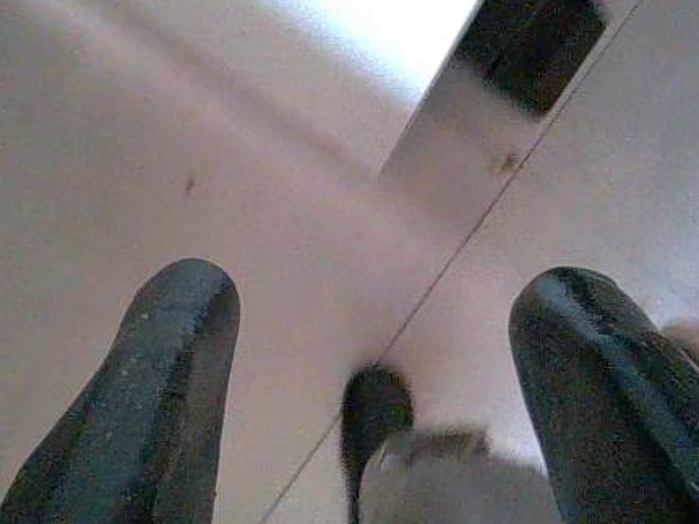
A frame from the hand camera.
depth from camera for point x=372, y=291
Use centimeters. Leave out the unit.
63.3

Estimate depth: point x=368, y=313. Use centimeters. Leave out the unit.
63.2

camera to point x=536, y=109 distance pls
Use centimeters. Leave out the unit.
62.6

